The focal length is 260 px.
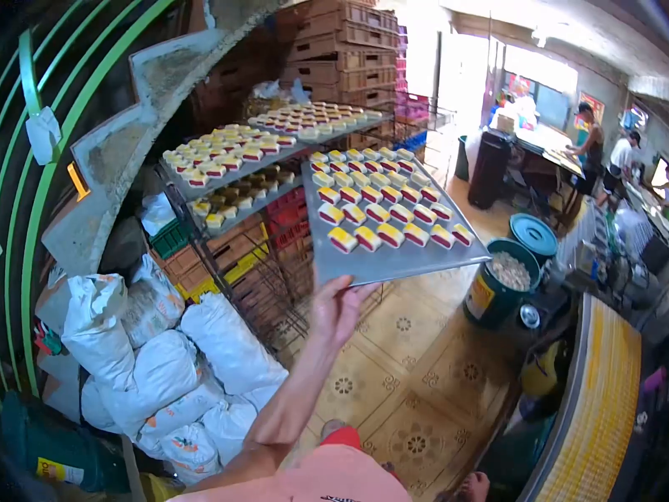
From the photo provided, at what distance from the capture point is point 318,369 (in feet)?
1.228

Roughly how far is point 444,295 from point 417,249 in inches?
58.91

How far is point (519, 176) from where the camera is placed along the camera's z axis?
224.0 cm

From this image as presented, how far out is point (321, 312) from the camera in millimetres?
367

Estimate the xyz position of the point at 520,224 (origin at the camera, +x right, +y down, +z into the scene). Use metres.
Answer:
(1.305, -0.189, 1.448)

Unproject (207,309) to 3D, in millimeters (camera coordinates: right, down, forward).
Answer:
(-561, 257, 1014)

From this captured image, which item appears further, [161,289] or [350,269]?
[161,289]

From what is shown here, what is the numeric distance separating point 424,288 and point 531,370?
0.997 metres

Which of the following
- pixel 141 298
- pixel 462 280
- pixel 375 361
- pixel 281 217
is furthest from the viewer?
pixel 462 280

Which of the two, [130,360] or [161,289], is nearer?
[130,360]

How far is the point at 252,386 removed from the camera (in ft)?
3.520

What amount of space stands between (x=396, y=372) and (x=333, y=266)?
4.204ft

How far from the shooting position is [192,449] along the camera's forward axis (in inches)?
31.96

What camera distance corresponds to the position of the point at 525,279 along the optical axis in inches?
50.89

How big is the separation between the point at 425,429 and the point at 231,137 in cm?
163.0

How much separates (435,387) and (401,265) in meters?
1.266

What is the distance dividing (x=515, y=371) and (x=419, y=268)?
4.518 ft

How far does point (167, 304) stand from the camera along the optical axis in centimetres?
93.1

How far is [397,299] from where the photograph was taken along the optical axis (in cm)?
176.5

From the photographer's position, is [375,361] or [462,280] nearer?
[375,361]

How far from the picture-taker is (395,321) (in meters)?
1.652

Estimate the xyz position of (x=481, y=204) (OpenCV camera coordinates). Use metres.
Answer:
(1.514, -0.486, 2.310)

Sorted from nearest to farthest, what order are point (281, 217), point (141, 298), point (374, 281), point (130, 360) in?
point (374, 281) < point (130, 360) < point (141, 298) < point (281, 217)
